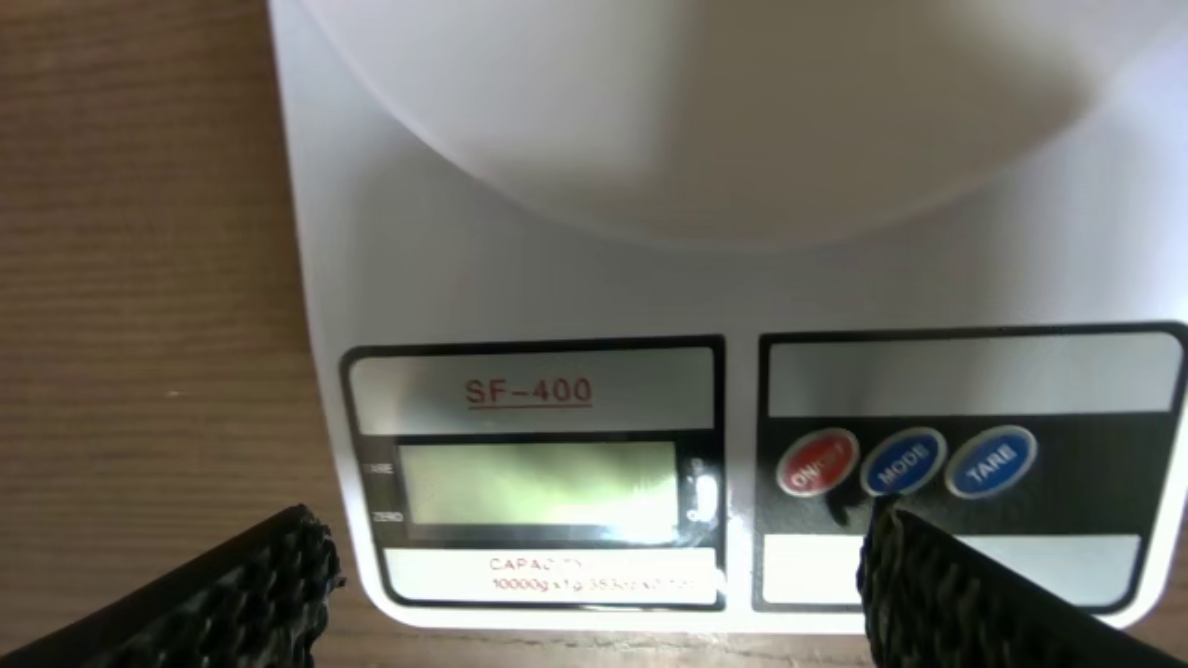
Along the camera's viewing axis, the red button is 10 centimetres out.
